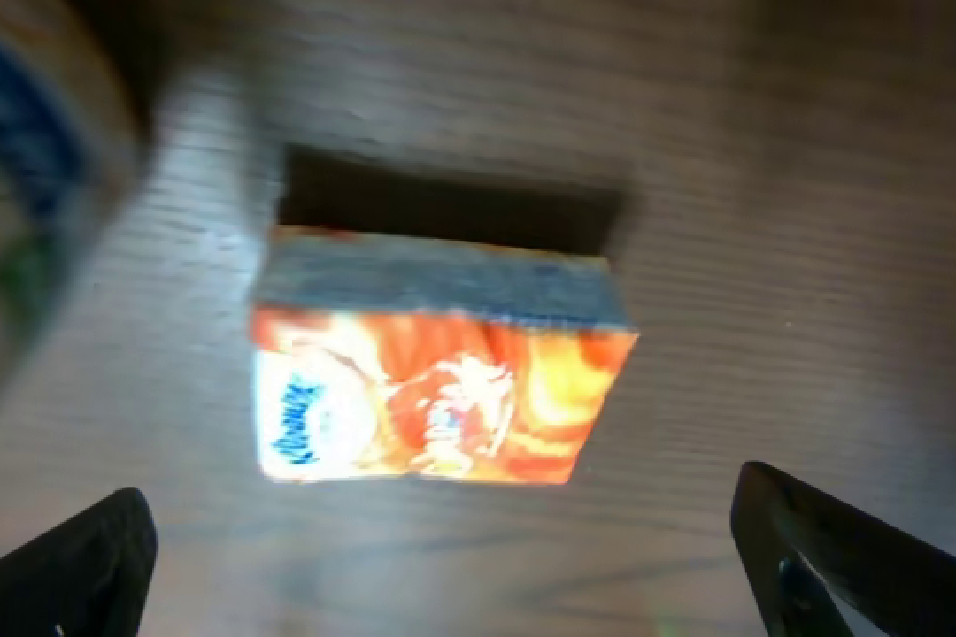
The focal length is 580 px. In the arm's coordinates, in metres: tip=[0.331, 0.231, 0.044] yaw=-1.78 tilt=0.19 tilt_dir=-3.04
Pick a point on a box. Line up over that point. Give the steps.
Box: pixel (443, 381)
Going straight down, the gripper lands at: (421, 421)
Offset right in the image ~ 0.004 m
Offset up in the image ~ 0.010 m
Image right, in the arm's axes = (cos(yaw), sin(yaw)) = (cos(-1.78), sin(-1.78)) = (-0.208, -0.978)
Image up, in the arm's axes = (-sin(yaw), cos(yaw)) = (0.978, -0.208)
Move = offset right * image right + offset up * image up = 0.004 * (-0.208, -0.978) + 0.010 * (0.978, -0.208) = (0.009, -0.006) m
Goal = tip + move = (0.331, 0.231) + (0.009, -0.006) = (0.340, 0.225) m
Length of the move = sqrt(0.009**2 + (-0.006)**2) = 0.011 m
Lined up already (within 0.02 m)? 0.011 < 0.02, so yes
